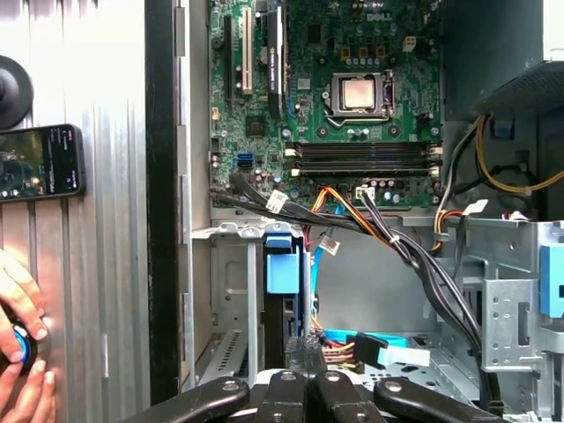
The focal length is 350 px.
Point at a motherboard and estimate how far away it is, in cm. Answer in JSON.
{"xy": [326, 92], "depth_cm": 36.6}
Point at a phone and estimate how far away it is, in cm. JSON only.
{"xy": [41, 159], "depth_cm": 38.2}
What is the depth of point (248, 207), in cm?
32.4
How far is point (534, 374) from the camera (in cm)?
23.0
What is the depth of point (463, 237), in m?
0.305
